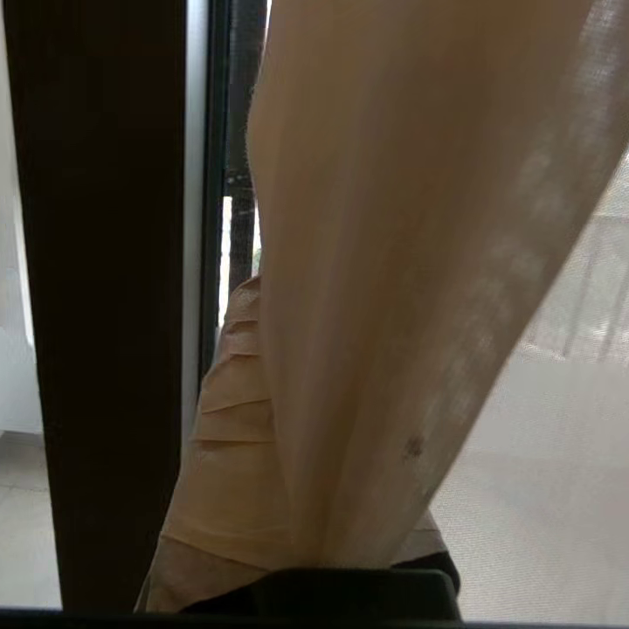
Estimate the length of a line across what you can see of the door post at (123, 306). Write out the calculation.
Physical size ≈ 8.1 cm
Endpoints: (32, 306), (181, 306)
Size in the image = 181 − 32 = 149 px
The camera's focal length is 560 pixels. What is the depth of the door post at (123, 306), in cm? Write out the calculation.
Depth = focal length × physical size ÷ size in the image = 560 × 8.1 ÷ 149 = 30.4 cm
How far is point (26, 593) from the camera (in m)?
1.541
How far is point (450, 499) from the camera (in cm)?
140.4
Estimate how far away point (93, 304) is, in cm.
30.9
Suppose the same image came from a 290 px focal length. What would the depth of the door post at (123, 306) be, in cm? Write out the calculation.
Depth = focal length × physical size ÷ size in the image = 290 × 8.1 ÷ 149 = 15.8 cm
